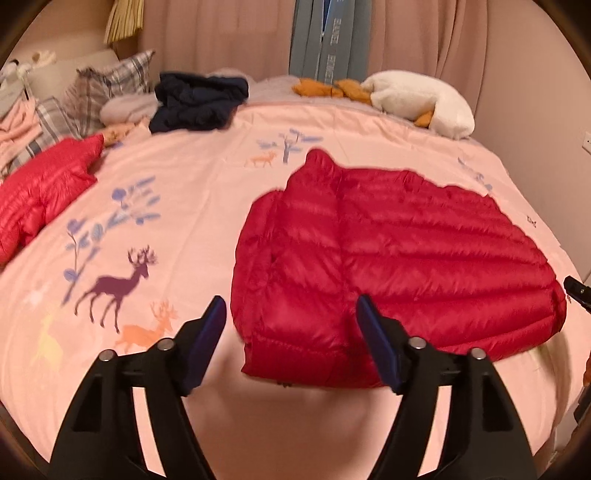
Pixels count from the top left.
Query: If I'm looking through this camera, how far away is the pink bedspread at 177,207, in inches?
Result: 11.7
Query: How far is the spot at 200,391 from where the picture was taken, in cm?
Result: 13.2
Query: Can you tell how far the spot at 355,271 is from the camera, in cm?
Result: 14.9
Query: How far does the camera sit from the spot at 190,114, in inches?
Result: 20.1
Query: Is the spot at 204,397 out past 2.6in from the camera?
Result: Yes
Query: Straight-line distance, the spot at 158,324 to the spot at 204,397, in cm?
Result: 7.8
